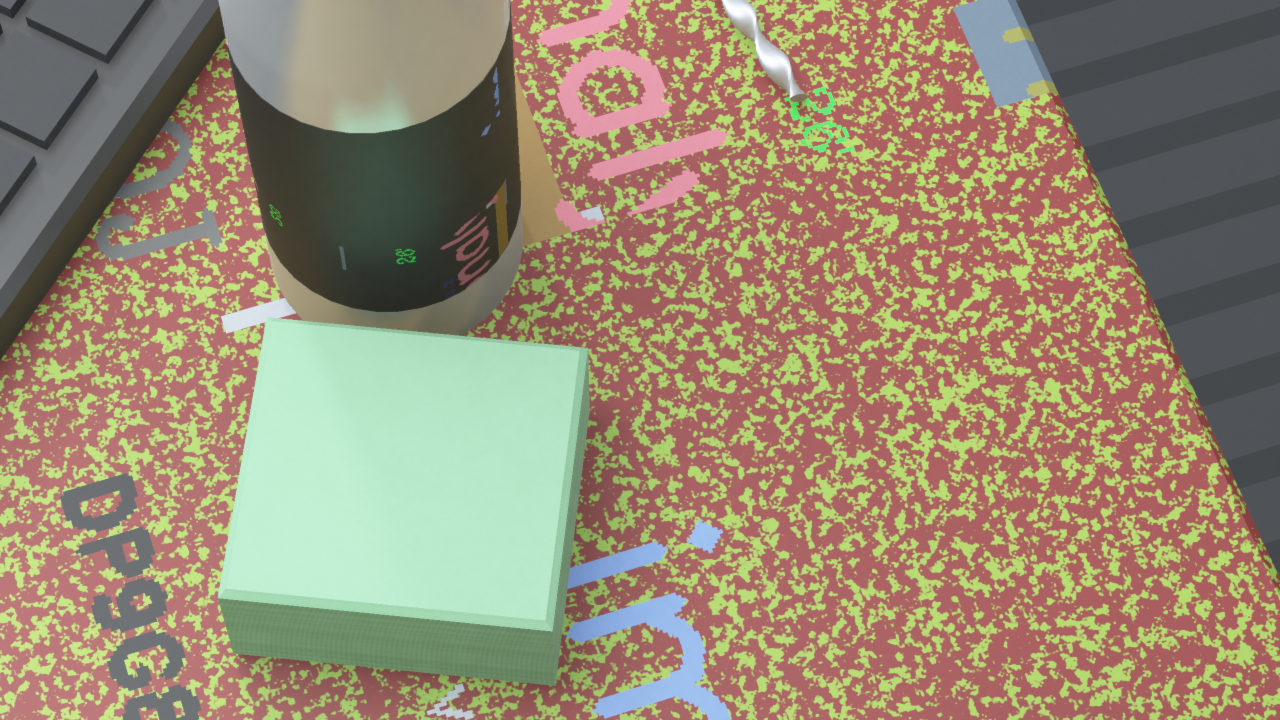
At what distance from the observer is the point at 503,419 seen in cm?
52.4

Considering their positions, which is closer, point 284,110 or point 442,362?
point 284,110

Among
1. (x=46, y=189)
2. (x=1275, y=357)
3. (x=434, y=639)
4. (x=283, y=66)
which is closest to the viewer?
(x=283, y=66)

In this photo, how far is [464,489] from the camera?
20.40 inches

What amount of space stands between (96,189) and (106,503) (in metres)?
0.05

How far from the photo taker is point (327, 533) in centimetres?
51.5

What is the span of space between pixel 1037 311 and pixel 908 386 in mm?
26

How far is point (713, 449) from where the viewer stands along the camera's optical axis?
0.55 metres

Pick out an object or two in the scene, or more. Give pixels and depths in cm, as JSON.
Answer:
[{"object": "block", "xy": [407, 501], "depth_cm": 51.7}]

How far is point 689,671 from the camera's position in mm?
532

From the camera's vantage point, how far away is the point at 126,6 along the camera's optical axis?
567 mm

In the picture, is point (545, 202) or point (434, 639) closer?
point (434, 639)

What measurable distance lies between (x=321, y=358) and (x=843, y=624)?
0.305ft

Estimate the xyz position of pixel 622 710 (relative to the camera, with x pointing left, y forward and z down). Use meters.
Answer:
(0.003, 0.529, 0.055)

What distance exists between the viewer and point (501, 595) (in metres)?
0.51

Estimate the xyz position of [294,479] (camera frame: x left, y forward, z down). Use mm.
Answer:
(53, 519, 18)

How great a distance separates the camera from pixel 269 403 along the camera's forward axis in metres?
0.53

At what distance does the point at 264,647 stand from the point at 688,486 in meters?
0.07
